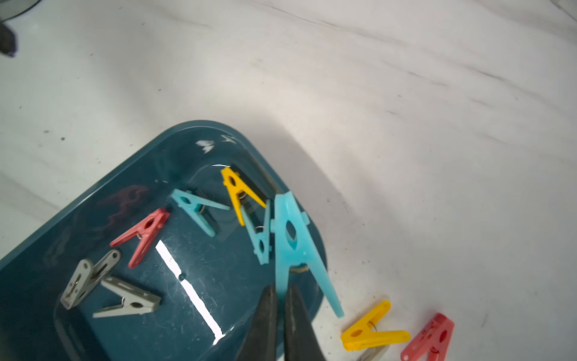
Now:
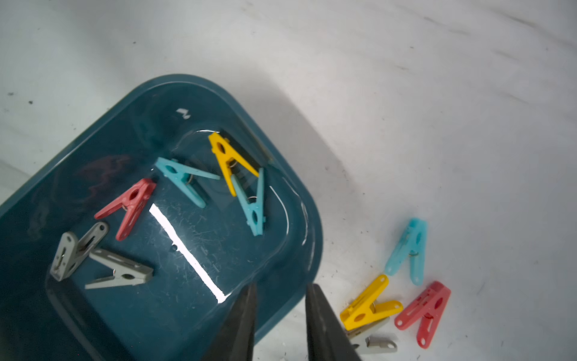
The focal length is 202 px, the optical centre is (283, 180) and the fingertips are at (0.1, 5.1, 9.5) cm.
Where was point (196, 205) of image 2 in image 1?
[206, 234]
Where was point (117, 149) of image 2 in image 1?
[137, 181]
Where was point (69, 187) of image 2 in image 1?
[89, 216]
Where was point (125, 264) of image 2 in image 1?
[134, 292]
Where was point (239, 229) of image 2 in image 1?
[245, 257]
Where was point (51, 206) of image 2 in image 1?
[72, 234]
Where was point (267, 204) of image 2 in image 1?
[274, 234]
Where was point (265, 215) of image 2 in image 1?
[271, 244]
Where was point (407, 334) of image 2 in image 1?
out of view
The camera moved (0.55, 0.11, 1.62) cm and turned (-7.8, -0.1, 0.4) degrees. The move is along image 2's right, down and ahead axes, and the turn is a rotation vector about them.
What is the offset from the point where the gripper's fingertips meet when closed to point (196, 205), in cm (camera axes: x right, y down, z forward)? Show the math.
In image 1: (206, 234)
Lens distortion: small
Without the rotation = (206, 234) rotated by (7.8, 0.1, -0.4) degrees = (209, 206)
Disparity in x = 209 - 196 = 13 px
Pixels from centre = 209 - 283 = -74 px
Depth = (focal length * move right - pixels from centre * move ahead) / disparity = (202 * 0.55 - (-74) * 1.62) / 13 = (111.1 - (-119.88)) / 13 = 230.98 / 13 = 17.8 cm
Right of the camera ~ -7.7 cm
Down from the camera ~ 2.0 cm
Offset = (right, down, depth) - fingertips = (-7.7, 2.0, 17.8) - (0.1, 5.1, 9.5) = (-7.8, -3.1, 8.3) cm
If I closed now, would that point be between the fingertips? no
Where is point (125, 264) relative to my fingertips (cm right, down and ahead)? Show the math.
In image 1: (134, 292)
Lens distortion: small
Without the rotation = (134, 292) rotated by (7.8, 0.1, -0.4) degrees = (144, 259)
Disparity in x = 144 - 125 = 19 px
Pixels from centre = 144 - 283 = -139 px
Depth = (focal length * move right - pixels from centre * move ahead) / disparity = (202 * 0.55 - (-139) * 1.62) / 19 = (111.1 - (-225.18)) / 19 = 336.28 / 19 = 17.7 cm
Right of the camera ~ -13.8 cm
Down from the camera ~ 6.8 cm
Offset = (right, down, depth) - fingertips = (-13.8, 6.8, 17.7) - (0.1, 5.1, 9.5) = (-13.9, 1.7, 8.2) cm
If I closed now, would that point be between the fingertips? no
